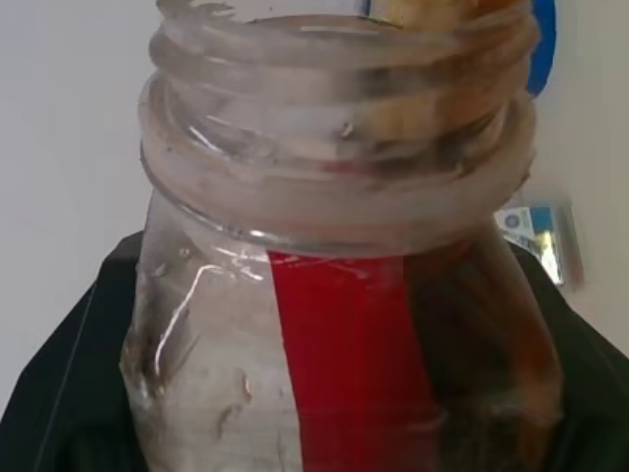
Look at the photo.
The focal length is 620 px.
How far does the point at (122, 354) lie from the point of view of this shot (mm)? 66mm
So how far away from us is the point at (618, 380) in this picture (mm)? 74mm
Tell me how far into the scene the point at (122, 312) sits, measured from the camera. Give it in mm. 69mm
Is the point at (159, 446) at less than 150mm from the camera? Write 1 for yes and 0 for no. 1
Measured from the camera, is the point at (50, 348) farther than the point at (567, 267)? Write 1 for yes and 0 for no. 0
Give me the depth of the point at (52, 391). Give it in mm. 63mm
